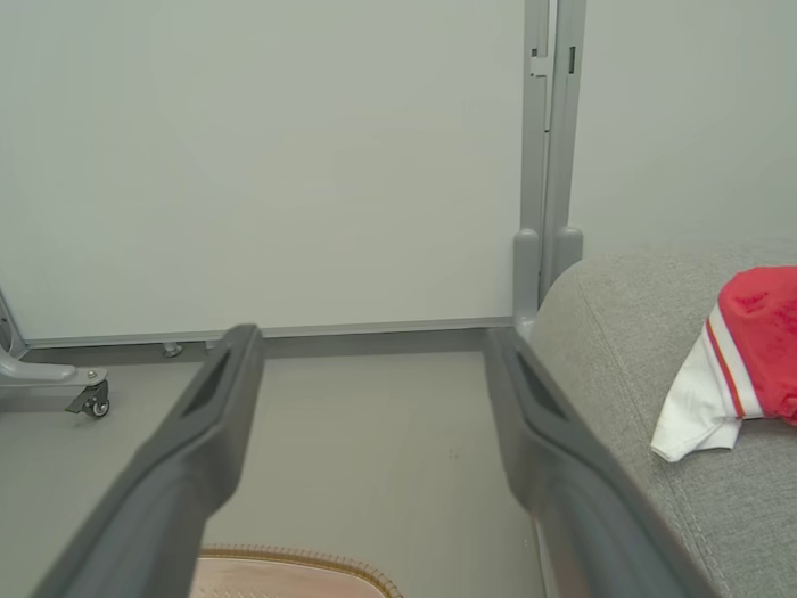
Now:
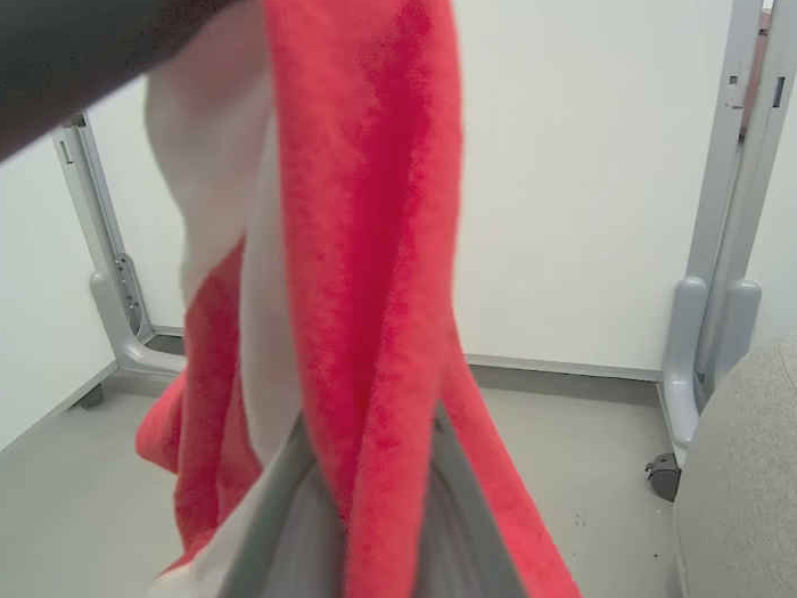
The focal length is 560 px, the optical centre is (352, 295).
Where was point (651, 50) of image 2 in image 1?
[464, 30]
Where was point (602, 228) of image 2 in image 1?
[445, 193]
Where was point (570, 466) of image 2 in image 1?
[443, 410]
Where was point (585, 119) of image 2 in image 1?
[417, 95]
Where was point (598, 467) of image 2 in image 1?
[466, 407]
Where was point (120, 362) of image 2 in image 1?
out of view
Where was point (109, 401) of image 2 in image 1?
out of view
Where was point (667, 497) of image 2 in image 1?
hidden
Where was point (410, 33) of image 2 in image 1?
moved
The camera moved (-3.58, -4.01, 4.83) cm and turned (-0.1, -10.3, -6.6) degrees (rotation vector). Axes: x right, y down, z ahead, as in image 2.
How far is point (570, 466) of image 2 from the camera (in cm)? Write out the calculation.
Same point in image 1: (443, 410)
Lens distortion: small
Corrected for the turn = (443, 410) rotated by (0.1, 10.3, 6.6) degrees = (536, 430)
Disparity in y = 430 − 466 = -36 px
Pixels from centre = 430 − 295 = 135 px
Depth = (focal length × move down − pixels from centre × move ahead) ÷ disparity = (560 × (-4.01) − 135 × 4.83) ÷ (-36) = (-2245.6 − 652.05) ÷ (-36) = -2897.65 ÷ (-36) = 80.5 cm
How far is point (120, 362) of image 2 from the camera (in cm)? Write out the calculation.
Same point in image 1: out of view, so can't triangulate
Depth ≈ 100.6 cm
